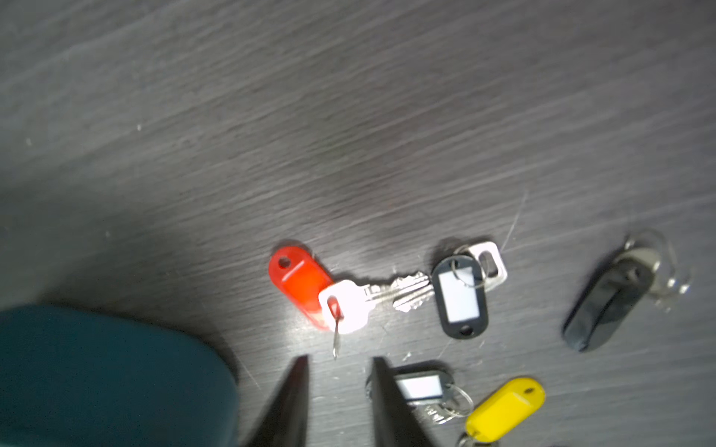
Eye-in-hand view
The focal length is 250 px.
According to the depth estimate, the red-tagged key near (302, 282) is 0.123 m from the camera.
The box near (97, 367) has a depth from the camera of 0.109 m.
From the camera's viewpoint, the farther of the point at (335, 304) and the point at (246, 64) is the point at (335, 304).
